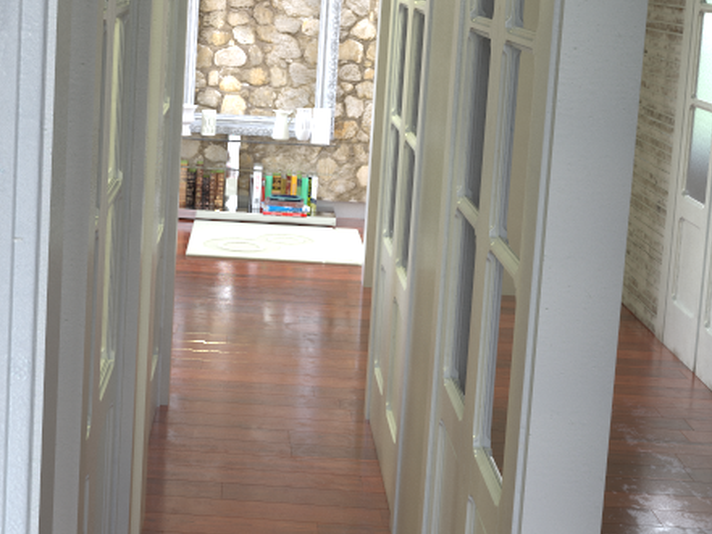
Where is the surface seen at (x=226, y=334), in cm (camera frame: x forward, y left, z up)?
(666, 60, -31)

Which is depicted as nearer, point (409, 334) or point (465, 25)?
point (465, 25)

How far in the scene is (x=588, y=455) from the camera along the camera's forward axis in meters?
2.56

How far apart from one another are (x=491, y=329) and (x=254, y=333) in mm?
3716

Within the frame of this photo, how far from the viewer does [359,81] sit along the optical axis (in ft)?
31.5

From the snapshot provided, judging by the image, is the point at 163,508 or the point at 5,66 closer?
the point at 5,66

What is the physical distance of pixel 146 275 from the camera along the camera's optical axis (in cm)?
411

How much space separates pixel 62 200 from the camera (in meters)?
1.32

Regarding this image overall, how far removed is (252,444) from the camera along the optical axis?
206 inches

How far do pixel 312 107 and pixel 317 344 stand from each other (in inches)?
131

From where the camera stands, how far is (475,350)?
3159mm

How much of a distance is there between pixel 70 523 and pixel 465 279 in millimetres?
1483

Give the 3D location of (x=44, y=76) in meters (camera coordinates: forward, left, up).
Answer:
(1.20, 0.27, 0.16)

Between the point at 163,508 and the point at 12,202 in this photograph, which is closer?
the point at 12,202

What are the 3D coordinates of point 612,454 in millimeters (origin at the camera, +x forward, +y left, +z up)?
(5462, -932, -679)

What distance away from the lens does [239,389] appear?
19.2 feet

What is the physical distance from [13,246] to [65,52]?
0.19 meters

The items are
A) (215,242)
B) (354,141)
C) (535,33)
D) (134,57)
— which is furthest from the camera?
(354,141)

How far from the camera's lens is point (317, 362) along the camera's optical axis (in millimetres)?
6332

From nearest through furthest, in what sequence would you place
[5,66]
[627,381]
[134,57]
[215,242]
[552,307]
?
[5,66]
[552,307]
[134,57]
[627,381]
[215,242]

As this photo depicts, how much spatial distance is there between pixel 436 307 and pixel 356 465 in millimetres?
1521

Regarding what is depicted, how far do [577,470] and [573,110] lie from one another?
0.63 metres

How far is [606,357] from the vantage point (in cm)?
252
